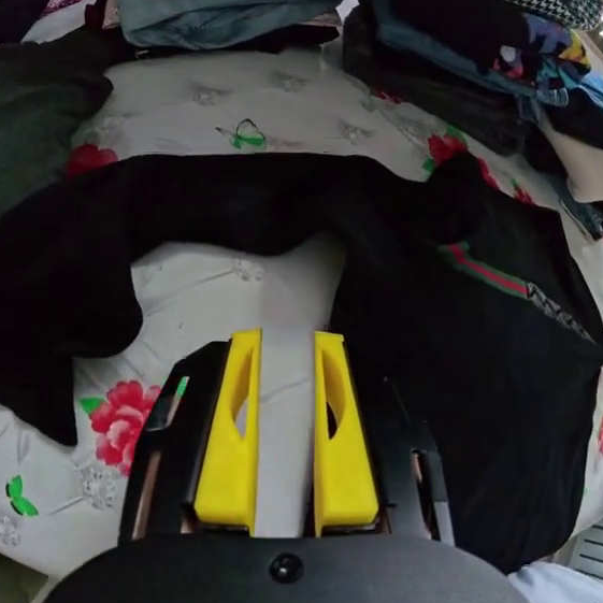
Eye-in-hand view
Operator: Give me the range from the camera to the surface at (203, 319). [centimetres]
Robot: 27.2
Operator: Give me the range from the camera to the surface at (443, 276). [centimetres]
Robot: 34.2
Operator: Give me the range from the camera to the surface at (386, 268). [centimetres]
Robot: 30.5
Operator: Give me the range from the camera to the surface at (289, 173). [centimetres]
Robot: 31.6
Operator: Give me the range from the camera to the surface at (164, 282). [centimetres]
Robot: 27.1
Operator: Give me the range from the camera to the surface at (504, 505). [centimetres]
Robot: 29.3
